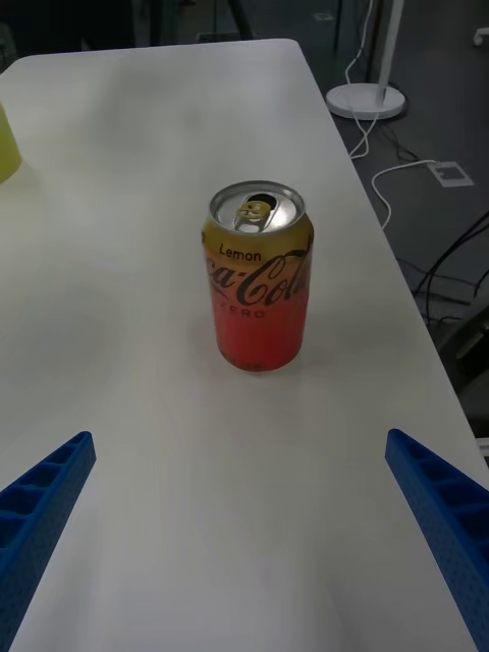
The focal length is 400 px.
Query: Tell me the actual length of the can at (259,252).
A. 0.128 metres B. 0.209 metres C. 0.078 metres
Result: A
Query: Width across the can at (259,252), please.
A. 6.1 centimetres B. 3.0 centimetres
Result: A
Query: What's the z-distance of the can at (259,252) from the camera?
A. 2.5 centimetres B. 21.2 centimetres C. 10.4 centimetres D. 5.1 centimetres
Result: B
